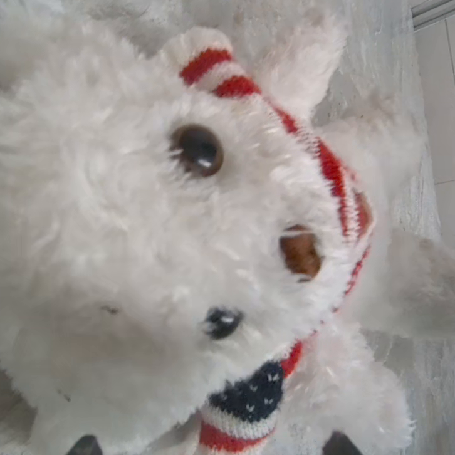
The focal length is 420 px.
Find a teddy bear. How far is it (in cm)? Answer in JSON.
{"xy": [183, 257], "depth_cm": 10.6}
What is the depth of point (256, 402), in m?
0.169
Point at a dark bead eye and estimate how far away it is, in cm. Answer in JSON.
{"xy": [196, 142], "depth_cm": 11.2}
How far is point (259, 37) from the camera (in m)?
0.327
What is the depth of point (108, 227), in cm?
10.2
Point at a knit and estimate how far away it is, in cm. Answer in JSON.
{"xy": [238, 417], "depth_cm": 17.1}
